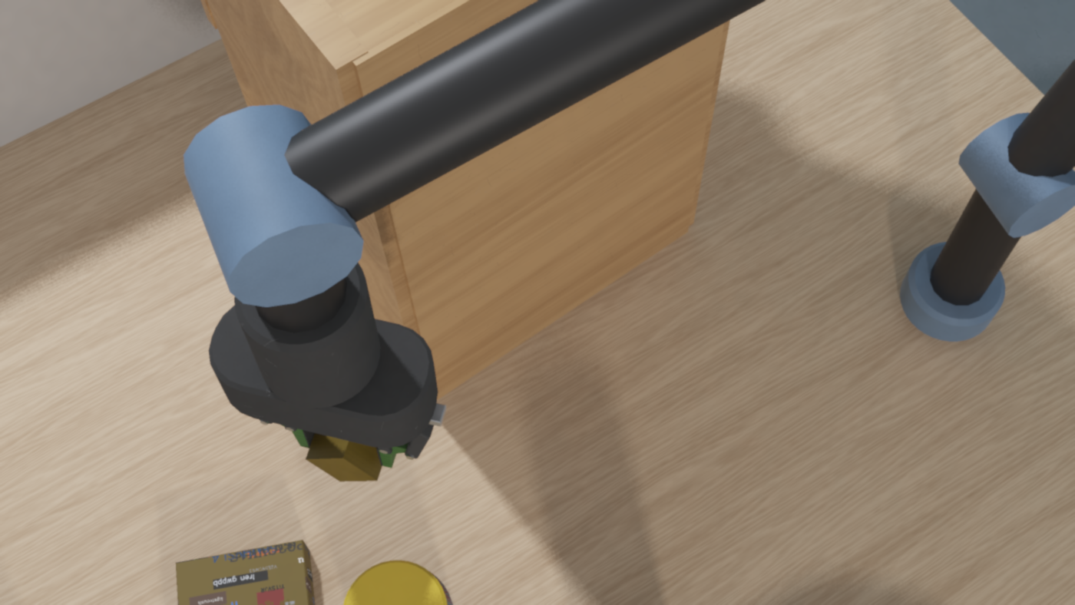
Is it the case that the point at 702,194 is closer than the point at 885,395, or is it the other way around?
the point at 885,395

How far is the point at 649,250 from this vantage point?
3.286 ft

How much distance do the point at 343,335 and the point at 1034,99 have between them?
741 millimetres

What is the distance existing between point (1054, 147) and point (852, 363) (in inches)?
9.90

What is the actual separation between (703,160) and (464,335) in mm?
221

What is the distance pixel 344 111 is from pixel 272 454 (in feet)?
1.649

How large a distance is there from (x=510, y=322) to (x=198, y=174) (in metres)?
0.456

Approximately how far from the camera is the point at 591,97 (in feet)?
2.481

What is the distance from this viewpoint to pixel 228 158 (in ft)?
1.609

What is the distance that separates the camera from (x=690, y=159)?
36.08 inches

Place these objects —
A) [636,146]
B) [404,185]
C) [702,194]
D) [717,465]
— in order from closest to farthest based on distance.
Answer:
1. [404,185]
2. [636,146]
3. [717,465]
4. [702,194]

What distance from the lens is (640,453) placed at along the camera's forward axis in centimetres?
94.1

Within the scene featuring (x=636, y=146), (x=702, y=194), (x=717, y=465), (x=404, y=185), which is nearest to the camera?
(x=404, y=185)

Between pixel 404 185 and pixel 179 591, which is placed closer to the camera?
pixel 404 185

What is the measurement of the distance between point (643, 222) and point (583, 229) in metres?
0.074

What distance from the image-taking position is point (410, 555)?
91.0 centimetres

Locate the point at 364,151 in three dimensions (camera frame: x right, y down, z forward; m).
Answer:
(-0.066, -0.058, 0.487)

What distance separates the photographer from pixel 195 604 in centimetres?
86.8

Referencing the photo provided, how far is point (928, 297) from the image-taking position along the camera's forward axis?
0.954m

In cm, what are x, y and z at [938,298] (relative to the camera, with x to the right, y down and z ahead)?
(30.0, -0.3, 95.4)

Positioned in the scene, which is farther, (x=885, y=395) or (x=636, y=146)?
(x=885, y=395)

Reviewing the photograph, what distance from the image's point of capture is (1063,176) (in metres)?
0.795

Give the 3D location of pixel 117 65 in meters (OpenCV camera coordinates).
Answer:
(-0.355, -0.200, 1.075)
